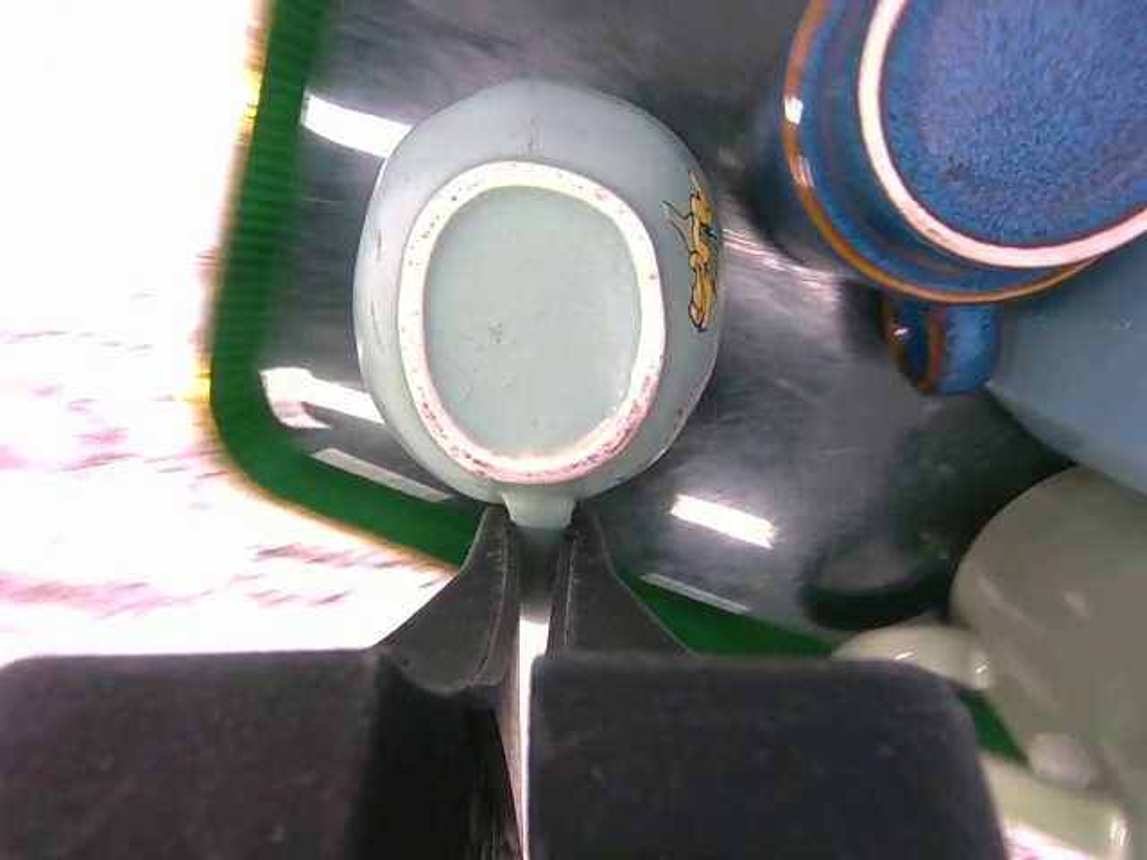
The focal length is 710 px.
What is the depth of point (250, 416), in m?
0.201
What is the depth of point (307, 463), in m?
0.210
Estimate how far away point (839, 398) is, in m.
0.195
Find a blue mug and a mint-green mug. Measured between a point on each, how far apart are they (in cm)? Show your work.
Blue mug: at (950, 147), depth ≈ 10.1 cm
Mint-green mug: at (540, 303), depth ≈ 10.4 cm
Difference across the image ≈ 6.4 cm
Depth difference = 10.4 − 10.1 = 0.3 cm
Distance = √(difference across the image² + depth difference²) = √(6.4² + 0.3²) = 6.4 cm
